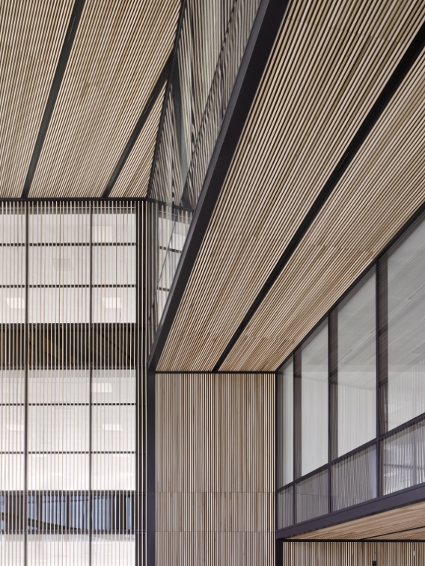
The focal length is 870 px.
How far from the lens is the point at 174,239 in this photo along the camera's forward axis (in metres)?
15.8

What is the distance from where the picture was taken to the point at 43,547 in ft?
66.1

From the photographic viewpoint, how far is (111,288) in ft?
70.7

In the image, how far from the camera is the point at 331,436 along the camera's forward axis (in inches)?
629

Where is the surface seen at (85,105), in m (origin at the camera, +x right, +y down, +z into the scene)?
(-2.54, -3.55, 17.44)

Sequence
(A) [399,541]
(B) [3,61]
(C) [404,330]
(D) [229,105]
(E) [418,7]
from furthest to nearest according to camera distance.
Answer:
(A) [399,541]
(B) [3,61]
(C) [404,330]
(D) [229,105]
(E) [418,7]

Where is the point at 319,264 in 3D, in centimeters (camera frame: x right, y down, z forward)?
(169, -30, 1382)

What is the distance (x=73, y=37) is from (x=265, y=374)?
9.46 meters

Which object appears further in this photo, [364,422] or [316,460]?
[316,460]

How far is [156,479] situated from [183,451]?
92cm

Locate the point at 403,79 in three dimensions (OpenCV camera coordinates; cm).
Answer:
(185, -196, 845)

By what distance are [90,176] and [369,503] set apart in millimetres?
11067

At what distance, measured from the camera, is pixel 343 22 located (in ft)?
24.4

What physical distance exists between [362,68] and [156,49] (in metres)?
8.02

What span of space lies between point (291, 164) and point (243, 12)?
6.77 feet

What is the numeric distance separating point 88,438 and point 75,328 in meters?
2.71

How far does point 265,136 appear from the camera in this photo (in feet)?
31.1

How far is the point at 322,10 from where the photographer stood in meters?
7.29

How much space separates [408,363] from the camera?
39.6 ft

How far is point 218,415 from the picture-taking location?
67.9 feet

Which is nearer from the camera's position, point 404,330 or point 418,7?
point 418,7

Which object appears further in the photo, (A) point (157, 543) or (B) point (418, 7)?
(A) point (157, 543)

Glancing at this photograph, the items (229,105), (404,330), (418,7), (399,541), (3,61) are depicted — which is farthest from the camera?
(399,541)
